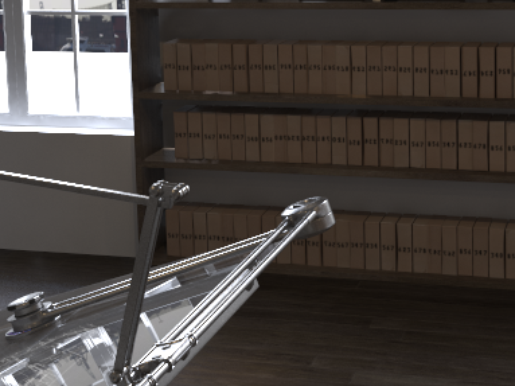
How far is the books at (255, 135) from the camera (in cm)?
558.5
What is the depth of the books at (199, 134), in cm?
566.4
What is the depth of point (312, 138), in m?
5.479
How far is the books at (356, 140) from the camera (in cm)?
545.3
